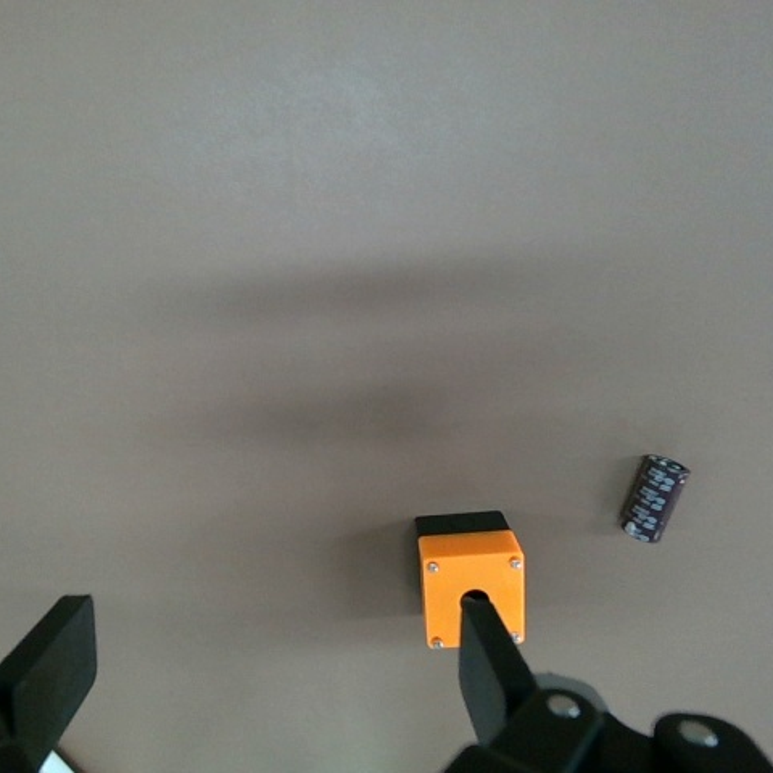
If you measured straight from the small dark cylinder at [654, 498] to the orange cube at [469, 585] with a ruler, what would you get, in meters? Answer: approximately 0.157 meters
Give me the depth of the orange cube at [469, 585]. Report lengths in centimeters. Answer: approximately 45.2 centimeters
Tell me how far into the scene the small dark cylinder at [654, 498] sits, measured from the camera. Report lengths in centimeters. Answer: approximately 46.7 centimeters
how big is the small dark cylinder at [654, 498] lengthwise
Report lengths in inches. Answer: approximately 2.7 inches
